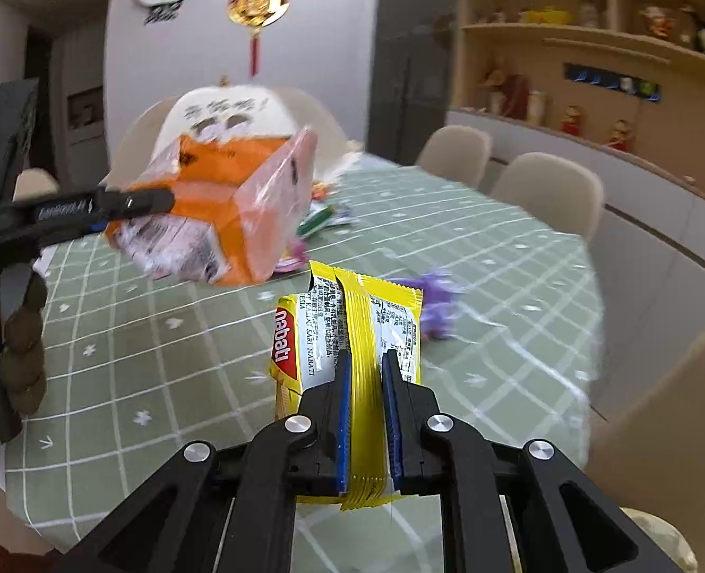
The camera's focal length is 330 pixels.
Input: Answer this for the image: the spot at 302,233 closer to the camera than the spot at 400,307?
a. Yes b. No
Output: b
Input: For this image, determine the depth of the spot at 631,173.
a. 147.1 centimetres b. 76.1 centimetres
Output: b
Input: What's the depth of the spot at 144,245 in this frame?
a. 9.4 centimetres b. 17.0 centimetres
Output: b
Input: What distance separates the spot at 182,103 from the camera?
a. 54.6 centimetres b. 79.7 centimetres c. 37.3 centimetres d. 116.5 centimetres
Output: a
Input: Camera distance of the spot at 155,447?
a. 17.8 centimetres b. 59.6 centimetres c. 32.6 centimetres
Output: a
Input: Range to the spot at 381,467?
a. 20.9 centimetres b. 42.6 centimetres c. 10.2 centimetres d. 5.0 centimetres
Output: c
